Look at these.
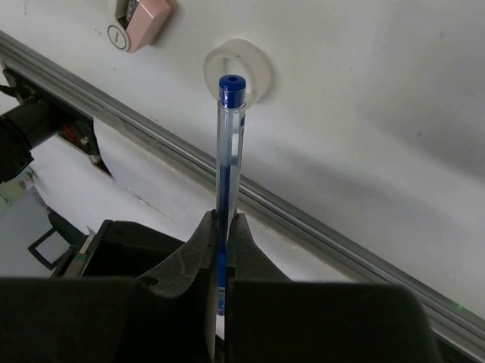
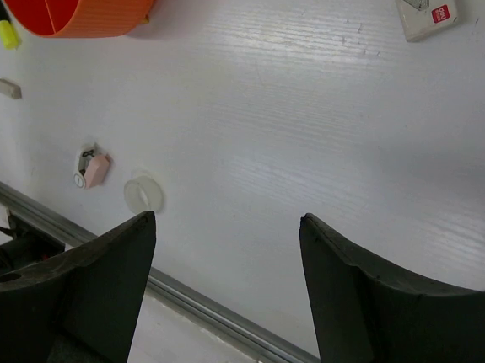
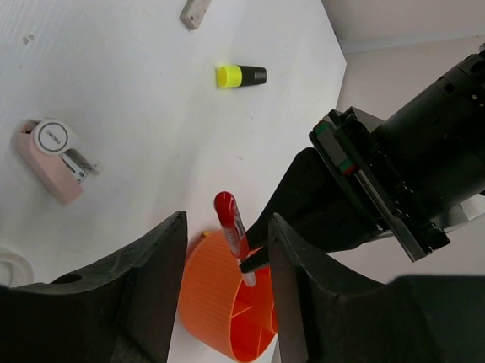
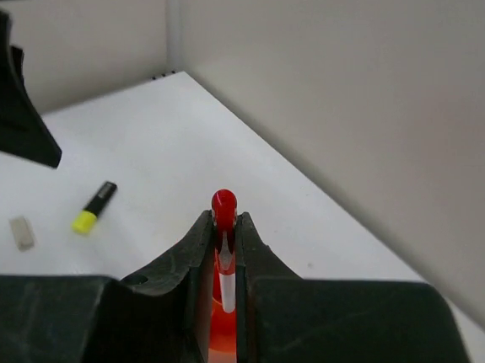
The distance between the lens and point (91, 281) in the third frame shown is 73 millimeters.
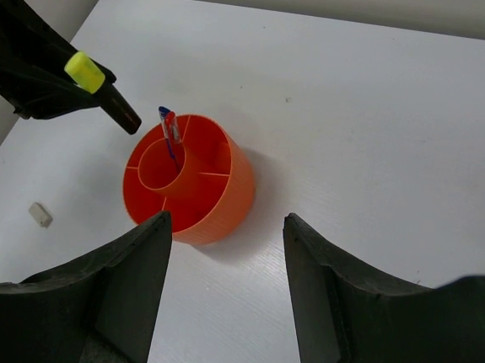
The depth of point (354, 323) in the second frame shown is 77 millimeters.
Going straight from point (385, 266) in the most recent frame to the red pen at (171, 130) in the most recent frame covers 265 millimeters.
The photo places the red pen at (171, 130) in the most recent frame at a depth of 334 millimeters.
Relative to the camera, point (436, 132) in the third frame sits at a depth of 152 millimeters.
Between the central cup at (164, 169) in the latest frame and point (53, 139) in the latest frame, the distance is 387 millimeters.
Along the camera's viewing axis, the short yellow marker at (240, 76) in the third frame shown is 427 millimeters out.
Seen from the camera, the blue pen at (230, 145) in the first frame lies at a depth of 114 millimeters.
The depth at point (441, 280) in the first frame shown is 286 millimeters.
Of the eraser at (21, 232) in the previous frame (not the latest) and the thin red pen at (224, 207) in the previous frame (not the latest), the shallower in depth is the thin red pen.
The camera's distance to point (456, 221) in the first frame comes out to 239 millimeters.
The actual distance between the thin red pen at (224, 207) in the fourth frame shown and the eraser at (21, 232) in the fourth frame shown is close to 513 millimeters.
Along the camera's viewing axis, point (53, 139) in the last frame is 643 millimeters out.
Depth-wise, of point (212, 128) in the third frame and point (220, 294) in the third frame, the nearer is point (220, 294) in the third frame.
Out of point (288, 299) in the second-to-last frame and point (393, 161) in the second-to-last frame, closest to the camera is point (288, 299) in the second-to-last frame.
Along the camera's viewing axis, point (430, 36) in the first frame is 174 millimeters out.
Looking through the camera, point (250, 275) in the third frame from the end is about 206 millimeters away.
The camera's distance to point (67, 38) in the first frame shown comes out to 370 millimeters.
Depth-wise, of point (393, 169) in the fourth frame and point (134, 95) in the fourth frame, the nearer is point (393, 169) in the fourth frame.
